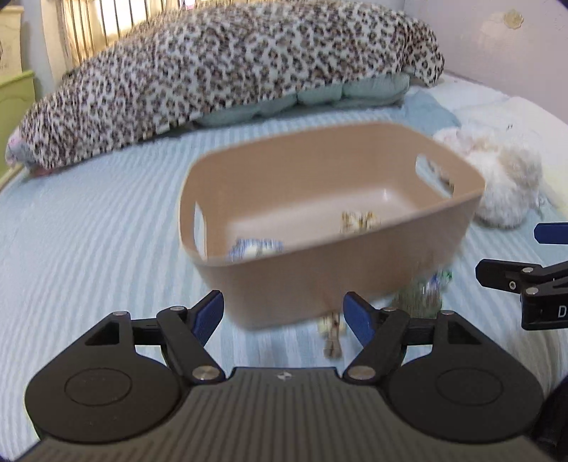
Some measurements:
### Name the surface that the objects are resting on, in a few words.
A bed with a striped sheet

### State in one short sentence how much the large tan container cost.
The photo can't show what the container cost.

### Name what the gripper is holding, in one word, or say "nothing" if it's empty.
Nothing

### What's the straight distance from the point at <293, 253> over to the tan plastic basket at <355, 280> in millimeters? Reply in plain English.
That's roughly 72mm.

